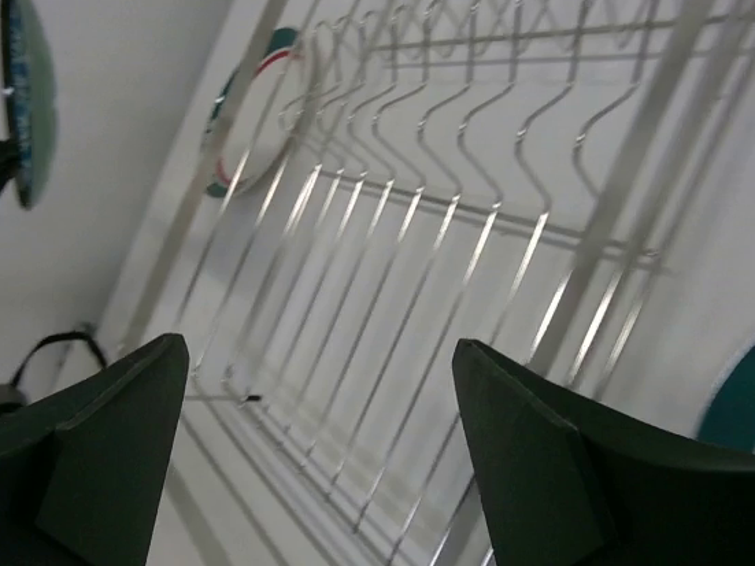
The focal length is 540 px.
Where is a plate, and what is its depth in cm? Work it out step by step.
Pixel: (25, 58)
Edge pixels: (3, 91), (53, 88)
Apparent size = √((53 - 3)² + (91 - 88)²) = 50 px
True size ≈ 3.0 cm
Depth = focal length · true size / apparent size = 540 · 3.0 / 50 = 32.4 cm
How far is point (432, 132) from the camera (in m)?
0.397
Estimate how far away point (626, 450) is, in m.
0.073
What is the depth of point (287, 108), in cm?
57.6
